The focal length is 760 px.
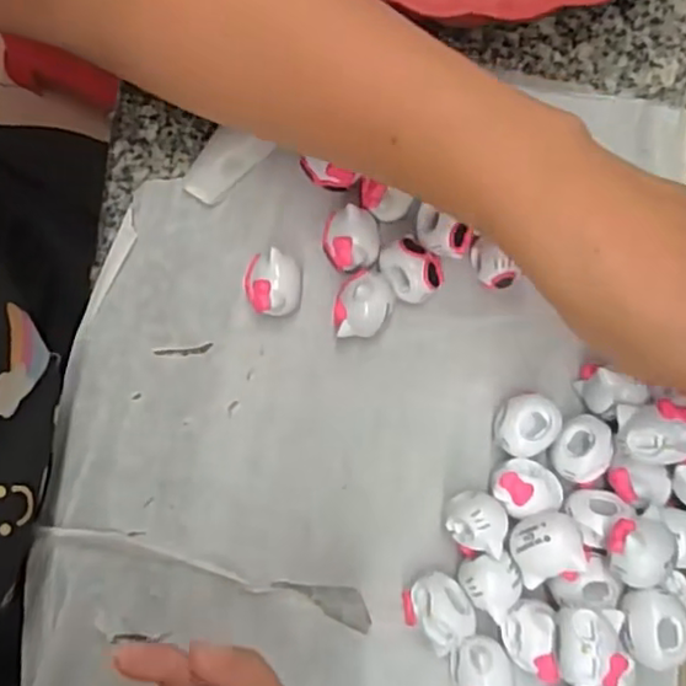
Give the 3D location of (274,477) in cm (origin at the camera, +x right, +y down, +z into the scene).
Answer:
(-2.7, 5.0, 29.4)

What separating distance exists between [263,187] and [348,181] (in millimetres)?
36

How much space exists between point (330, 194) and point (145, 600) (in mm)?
174

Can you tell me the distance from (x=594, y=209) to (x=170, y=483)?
182 millimetres

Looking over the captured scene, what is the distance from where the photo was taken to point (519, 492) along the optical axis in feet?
0.943

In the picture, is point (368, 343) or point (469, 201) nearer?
point (469, 201)

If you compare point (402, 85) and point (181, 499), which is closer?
point (402, 85)

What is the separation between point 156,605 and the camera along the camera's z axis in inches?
11.46

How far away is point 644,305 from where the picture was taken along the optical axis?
0.228 m

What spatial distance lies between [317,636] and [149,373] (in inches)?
4.61

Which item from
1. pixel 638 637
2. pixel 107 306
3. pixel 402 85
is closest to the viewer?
pixel 402 85

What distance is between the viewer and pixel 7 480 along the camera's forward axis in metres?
0.254

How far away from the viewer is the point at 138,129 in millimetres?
313

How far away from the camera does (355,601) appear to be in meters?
0.298

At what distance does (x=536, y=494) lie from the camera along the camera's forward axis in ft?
0.941

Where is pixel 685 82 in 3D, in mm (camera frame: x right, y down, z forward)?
(148, -114, 332)

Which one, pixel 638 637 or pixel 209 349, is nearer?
pixel 638 637

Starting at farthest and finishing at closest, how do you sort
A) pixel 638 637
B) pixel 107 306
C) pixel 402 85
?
pixel 107 306 → pixel 638 637 → pixel 402 85

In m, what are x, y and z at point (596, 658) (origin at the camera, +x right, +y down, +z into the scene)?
(0.081, 0.101, 0.266)

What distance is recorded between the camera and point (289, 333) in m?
0.306

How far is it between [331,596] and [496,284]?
134 mm

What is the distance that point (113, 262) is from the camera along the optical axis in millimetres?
305

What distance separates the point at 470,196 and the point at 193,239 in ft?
0.407
